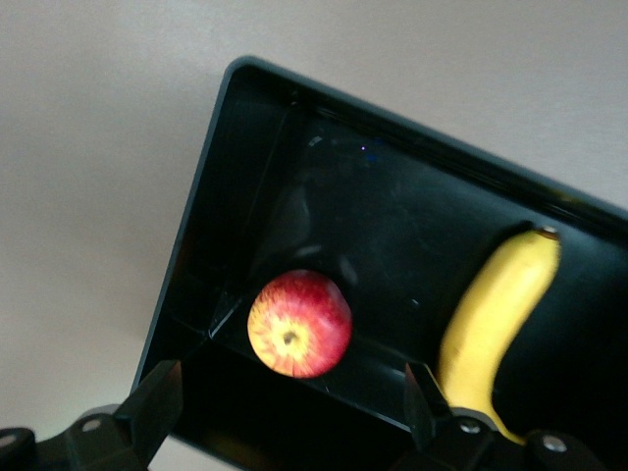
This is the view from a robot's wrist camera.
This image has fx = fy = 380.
| the banana located at (515, 277) in-plane gripper correction (centimeters) | 14.1 right, then 3.0 up |
| the apple located at (299, 324) distance from fingertips (centimeters) | 8.9 |
| the banana located at (515, 277) camera distance (centimeters) | 24.8 |
